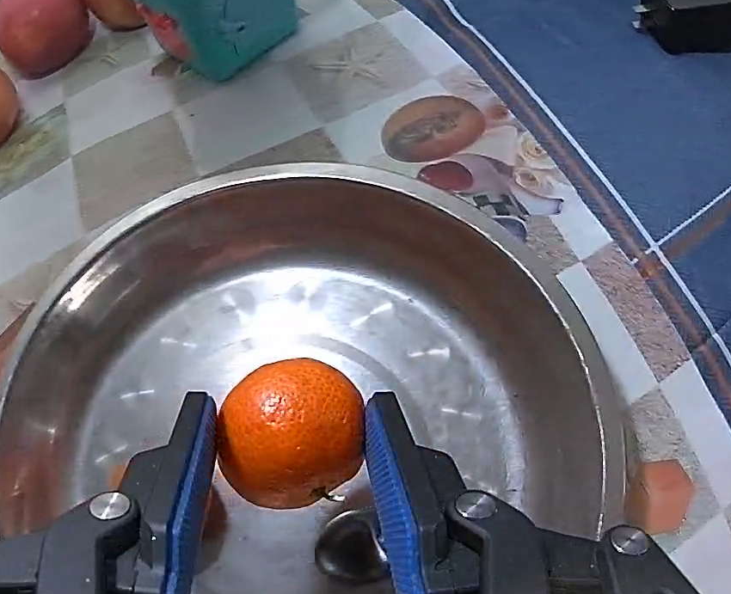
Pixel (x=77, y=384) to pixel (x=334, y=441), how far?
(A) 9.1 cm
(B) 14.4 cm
(B)
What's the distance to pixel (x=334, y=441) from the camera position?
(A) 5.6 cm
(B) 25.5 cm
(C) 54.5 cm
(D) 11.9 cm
(D)
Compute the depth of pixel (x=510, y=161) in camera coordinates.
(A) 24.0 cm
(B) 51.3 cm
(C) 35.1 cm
(A)
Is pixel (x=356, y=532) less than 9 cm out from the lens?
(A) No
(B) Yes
(A)
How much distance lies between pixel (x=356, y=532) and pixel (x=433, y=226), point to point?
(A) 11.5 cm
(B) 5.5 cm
(A)
